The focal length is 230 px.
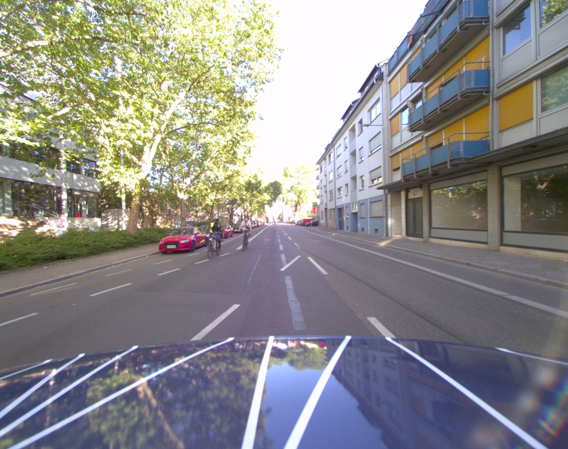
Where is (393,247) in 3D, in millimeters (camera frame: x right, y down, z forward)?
(6133, 1275, 13136)

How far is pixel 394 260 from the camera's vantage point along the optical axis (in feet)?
31.3

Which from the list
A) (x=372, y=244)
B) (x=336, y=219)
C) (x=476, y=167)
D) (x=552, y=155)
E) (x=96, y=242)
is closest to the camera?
(x=552, y=155)

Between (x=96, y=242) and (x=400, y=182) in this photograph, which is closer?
(x=96, y=242)

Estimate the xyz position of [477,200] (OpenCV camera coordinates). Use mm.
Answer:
(10814, -1330, 13339)

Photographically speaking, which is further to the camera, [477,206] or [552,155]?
[477,206]

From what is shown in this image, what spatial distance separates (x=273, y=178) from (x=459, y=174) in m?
44.6

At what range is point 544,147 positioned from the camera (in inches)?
277

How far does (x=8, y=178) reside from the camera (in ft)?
56.1

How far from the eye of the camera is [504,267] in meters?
7.46

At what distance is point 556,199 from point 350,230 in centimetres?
1548

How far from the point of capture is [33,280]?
670cm

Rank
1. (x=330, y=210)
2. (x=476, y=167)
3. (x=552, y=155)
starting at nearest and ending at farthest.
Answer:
(x=552, y=155)
(x=476, y=167)
(x=330, y=210)

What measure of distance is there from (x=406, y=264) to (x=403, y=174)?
6.34 m

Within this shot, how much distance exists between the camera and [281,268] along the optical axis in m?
7.96

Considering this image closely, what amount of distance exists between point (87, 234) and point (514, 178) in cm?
1939

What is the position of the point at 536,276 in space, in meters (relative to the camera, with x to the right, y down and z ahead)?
(6.72, 1.38, 6.45)

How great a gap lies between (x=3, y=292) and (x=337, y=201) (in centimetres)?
3083

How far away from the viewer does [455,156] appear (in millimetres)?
9430

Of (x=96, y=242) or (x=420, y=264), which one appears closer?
(x=420, y=264)

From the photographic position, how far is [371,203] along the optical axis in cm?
2109

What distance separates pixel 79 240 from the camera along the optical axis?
35.5 feet

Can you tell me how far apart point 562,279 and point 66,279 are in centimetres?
1409
